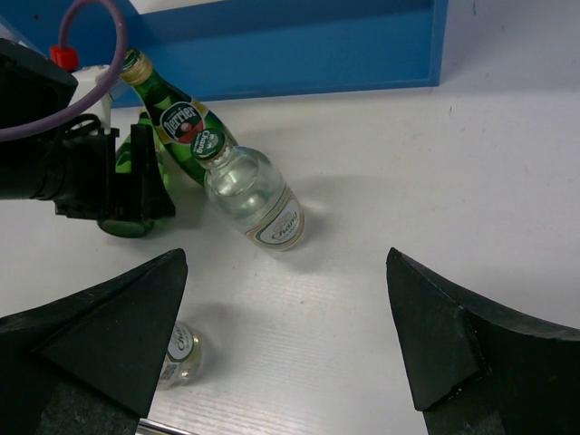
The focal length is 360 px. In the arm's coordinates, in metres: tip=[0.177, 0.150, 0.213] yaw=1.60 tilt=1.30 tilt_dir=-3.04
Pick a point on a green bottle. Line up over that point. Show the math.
Green bottle: pixel (120, 228)
Spot straight below the gripper: (355, 321)
Gap right in the image ≈ -0.269 m
Gap up in the image ≈ 0.111 m
Image right, in the arm's axes = (cos(yaw), sin(yaw)) = (cos(1.60), sin(1.60)) = (-0.029, 1.000)
Image up, in the arm's axes = (-sin(yaw), cos(yaw)) = (-1.000, -0.029)
Move = gap right · image right + gap up · image up = -0.269 · (-0.029, 1.000) + 0.111 · (-1.000, -0.029) = (-0.103, -0.272) m
New position = tip + move = (0.177, 0.150) + (-0.103, -0.272) = (0.074, -0.122) m
Distance to move = √((-0.103)² + (-0.272)²) = 0.291 m
Lined up before the move (within 0.02 m)? 0.291 ≥ 0.02, so no
